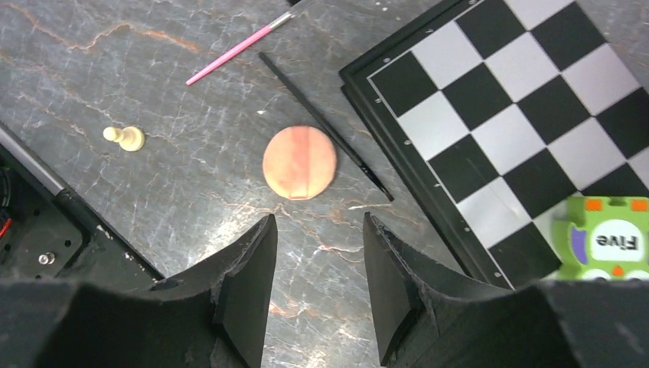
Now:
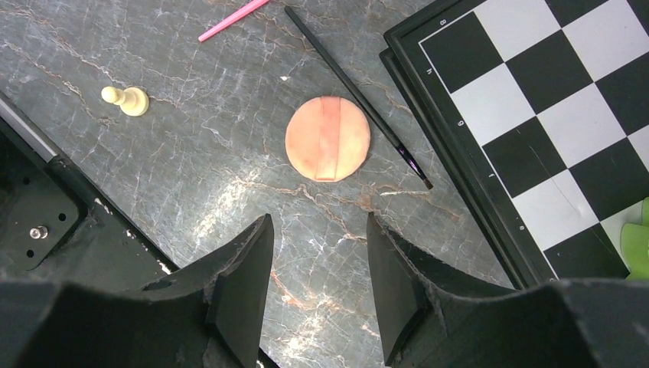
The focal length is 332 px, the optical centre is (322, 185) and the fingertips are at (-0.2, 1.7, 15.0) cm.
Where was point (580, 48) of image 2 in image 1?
[500, 76]
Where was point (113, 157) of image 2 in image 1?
[113, 188]
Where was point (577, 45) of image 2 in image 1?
[497, 74]
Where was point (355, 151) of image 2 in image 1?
[324, 171]
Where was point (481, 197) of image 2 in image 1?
[428, 205]
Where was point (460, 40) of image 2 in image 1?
[401, 74]
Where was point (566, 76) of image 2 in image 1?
[491, 99]
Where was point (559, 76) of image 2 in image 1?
[485, 99]
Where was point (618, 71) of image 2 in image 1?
[533, 93]
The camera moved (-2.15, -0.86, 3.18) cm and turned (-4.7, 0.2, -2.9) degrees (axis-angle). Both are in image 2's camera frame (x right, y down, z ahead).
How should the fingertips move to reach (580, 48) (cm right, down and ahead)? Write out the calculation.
Match in image 1: (500, 76)
Lens distortion: small
Without the rotation = (500, 76) rotated by (4.7, -0.2, 2.9) degrees = (510, 55)
Disparity in x = 510 - 580 = -70 px
Pixels from centre = 510 - 322 = 188 px
Depth = (focal length * move right - pixels from centre * move ahead) / disparity = (332 * (-2.15) - 188 * 3.18) / (-70) = (-713.8 - 597.84) / (-70) = -1311.64 / (-70) = 18.7 cm
Right of the camera ≈ 14.7 cm
Down from the camera ≈ -7.8 cm
Offset = (right, down, depth) - fingertips = (14.7, -7.8, 18.7) - (-0.2, 1.7, 15.0) = (14.9, -9.5, 3.7) cm
Between the fingers? no
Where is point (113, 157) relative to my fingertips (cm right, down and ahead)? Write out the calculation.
Match in image 1: (113, 188)
Lens distortion: small
Without the rotation = (113, 188) rotated by (4.7, -0.2, 2.9) degrees = (111, 150)
Disparity in y = 150 - 157 = -7 px, too small to triangulate
Depth by eye ≈ 25.6 cm
Right of the camera ≈ -16.3 cm
Down from the camera ≈ -2.1 cm
Offset = (right, down, depth) - fingertips = (-16.3, -2.1, 25.6) - (-0.2, 1.7, 15.0) = (-16.1, -3.8, 10.6) cm
Between the fingers? no
